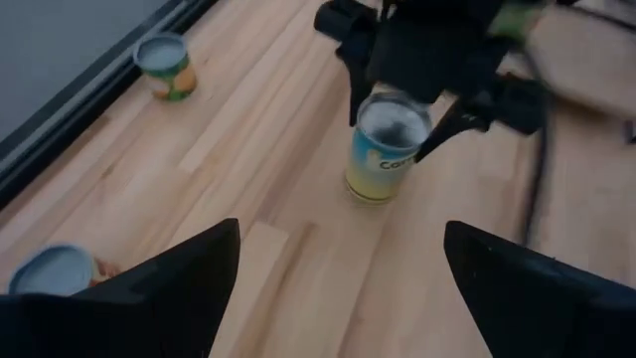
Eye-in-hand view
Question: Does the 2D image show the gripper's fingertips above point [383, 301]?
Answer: yes

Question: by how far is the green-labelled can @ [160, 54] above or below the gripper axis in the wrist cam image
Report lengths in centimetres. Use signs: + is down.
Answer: -6.9

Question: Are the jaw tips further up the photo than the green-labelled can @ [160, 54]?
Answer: no

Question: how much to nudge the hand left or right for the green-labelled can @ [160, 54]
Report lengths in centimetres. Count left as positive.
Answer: +21.5

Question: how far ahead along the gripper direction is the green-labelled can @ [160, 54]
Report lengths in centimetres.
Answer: 34.2

